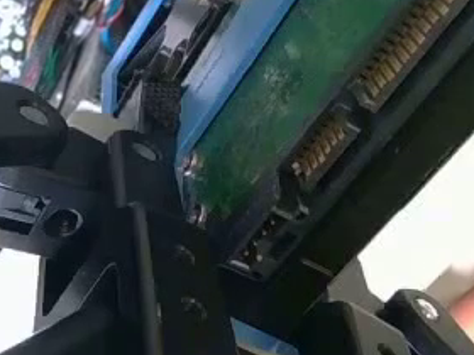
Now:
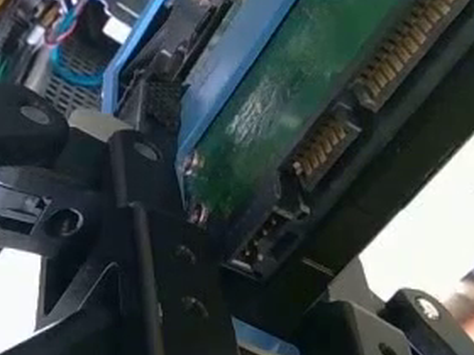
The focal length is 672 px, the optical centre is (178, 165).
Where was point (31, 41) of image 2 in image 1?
[77, 32]
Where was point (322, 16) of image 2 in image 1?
on the gripper
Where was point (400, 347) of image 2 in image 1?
on the gripper
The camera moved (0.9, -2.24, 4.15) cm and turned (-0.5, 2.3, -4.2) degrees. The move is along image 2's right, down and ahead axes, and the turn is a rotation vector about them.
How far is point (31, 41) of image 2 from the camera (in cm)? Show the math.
In image 1: (77, 32)
Lens distortion: small
Corrected for the turn = (77, 32) rotated by (0.5, -2.3, 4.2) degrees = (59, 17)
Disparity in x = 59 − 31 = 28 px
Pixels from centre = 59 − 178 = -119 px
Depth = (focal length × move right − pixels from centre × move ahead) / disparity = (672 × 0.9 − (-119) × 4.15) / 28 = (604.8 − (-493.85)) / 28 = 1098.65 / 28 = 39.2 cm
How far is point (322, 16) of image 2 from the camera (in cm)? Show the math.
In image 1: it moves with the camera, so can't triangulate
Depth ≈ 10.5 cm
